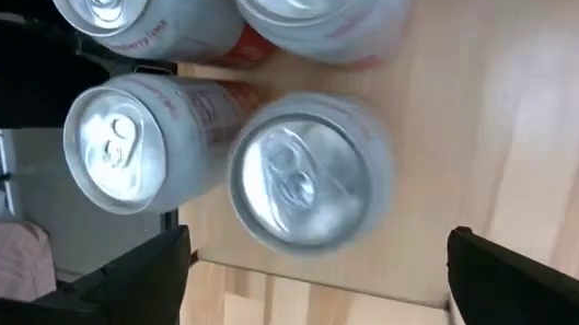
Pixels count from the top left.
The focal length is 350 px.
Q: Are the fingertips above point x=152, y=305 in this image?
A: yes
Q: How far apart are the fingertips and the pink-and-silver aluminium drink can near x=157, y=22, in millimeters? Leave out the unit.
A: 107
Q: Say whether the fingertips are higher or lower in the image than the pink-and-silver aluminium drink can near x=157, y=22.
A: lower
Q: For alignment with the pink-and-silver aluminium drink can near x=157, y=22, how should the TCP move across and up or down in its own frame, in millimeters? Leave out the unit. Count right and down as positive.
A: (-62, -67)
